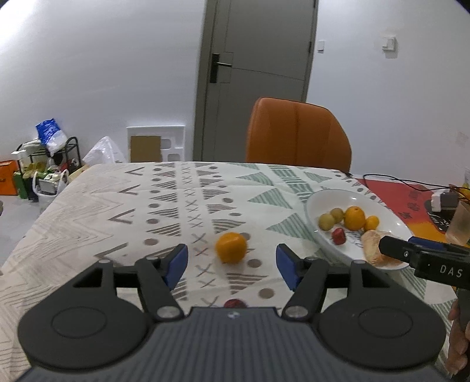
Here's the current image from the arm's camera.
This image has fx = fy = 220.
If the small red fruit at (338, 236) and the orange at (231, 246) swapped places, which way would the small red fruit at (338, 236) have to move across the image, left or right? left
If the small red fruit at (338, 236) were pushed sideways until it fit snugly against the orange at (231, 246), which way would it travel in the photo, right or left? left
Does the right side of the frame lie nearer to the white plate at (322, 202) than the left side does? yes
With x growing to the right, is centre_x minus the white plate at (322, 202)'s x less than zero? yes
